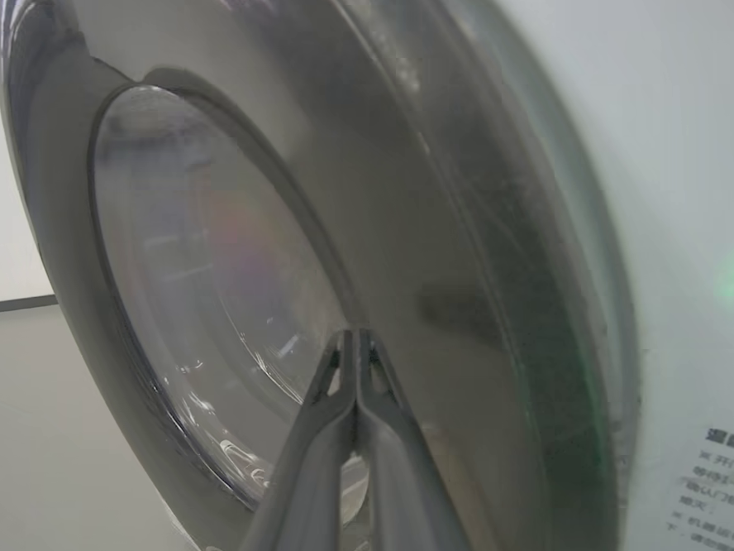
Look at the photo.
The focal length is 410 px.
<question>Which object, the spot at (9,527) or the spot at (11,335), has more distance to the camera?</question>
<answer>the spot at (11,335)</answer>
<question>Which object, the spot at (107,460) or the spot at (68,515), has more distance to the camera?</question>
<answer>the spot at (107,460)</answer>
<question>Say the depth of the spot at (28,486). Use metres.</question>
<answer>0.685 m</answer>
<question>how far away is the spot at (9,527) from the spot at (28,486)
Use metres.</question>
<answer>0.088 m</answer>
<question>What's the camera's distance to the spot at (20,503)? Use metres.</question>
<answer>0.650 m</answer>
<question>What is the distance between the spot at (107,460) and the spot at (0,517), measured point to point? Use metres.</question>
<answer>0.177 m</answer>
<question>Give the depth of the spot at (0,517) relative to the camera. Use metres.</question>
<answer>0.622 m</answer>
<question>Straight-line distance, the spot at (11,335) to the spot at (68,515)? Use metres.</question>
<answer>0.890 m</answer>
